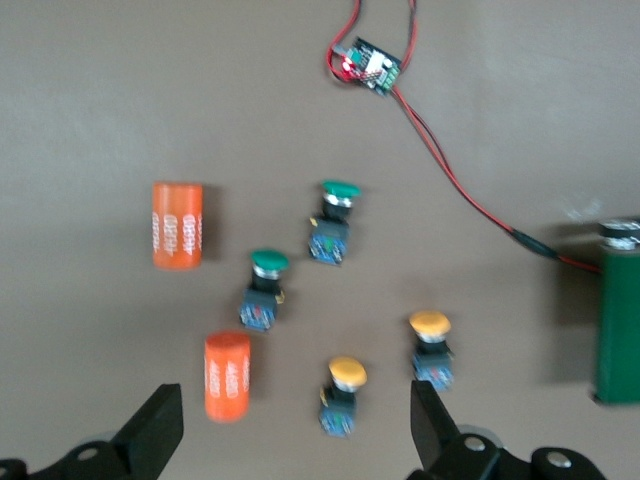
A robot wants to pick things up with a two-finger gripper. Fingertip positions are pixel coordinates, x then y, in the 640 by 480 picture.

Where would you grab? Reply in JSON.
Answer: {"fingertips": [[302, 212], [358, 226]]}

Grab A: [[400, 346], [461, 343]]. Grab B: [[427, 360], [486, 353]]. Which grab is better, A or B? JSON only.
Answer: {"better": "A", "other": "finger_hits_object"}

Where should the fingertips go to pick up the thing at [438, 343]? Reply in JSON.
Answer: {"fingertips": [[403, 350], [457, 343]]}

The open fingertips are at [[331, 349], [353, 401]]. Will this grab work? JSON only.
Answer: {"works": false, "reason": "finger_hits_object"}

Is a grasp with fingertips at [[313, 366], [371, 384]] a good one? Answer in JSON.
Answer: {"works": true}

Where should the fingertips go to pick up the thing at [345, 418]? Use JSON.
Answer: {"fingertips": [[313, 388], [364, 397]]}

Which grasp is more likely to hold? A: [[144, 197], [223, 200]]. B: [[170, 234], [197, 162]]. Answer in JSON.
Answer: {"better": "A", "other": "finger_hits_object"}

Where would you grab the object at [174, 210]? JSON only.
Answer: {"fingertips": [[151, 220], [214, 225]]}

